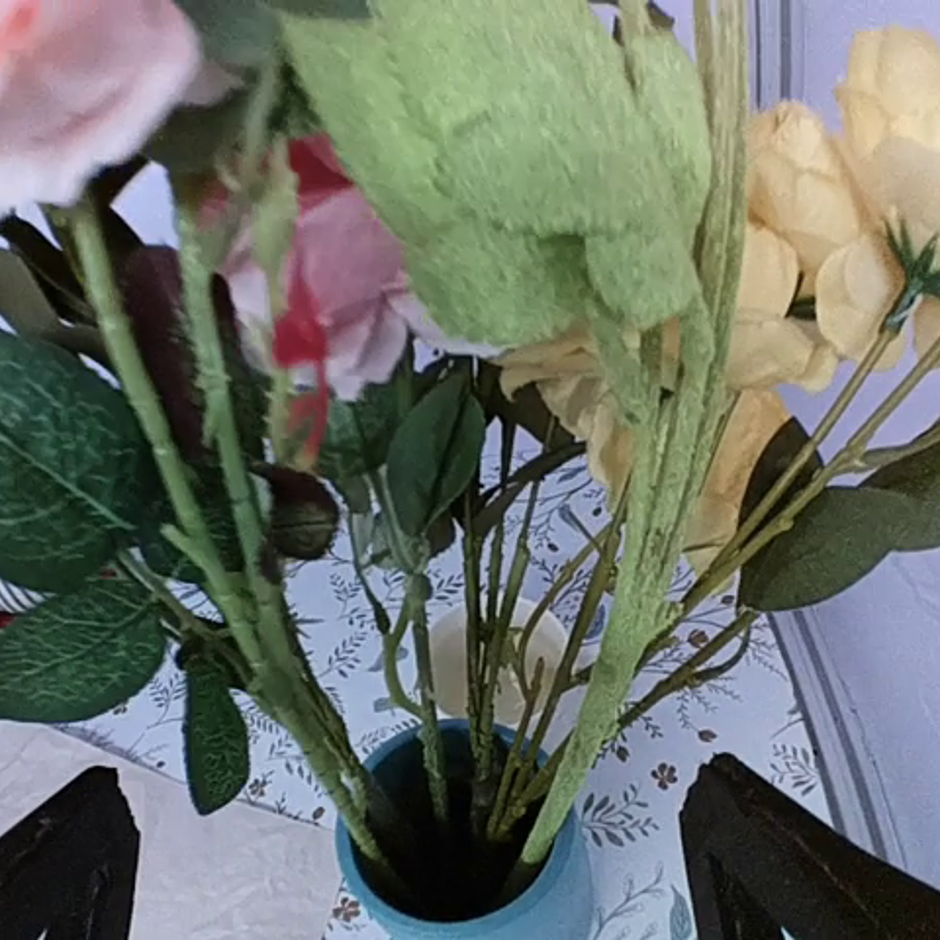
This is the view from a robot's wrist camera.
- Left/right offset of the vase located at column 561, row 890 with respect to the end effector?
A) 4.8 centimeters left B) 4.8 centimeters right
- B
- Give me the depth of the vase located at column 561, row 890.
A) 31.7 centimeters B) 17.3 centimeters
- B
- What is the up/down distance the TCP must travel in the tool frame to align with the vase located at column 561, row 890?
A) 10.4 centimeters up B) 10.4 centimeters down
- B
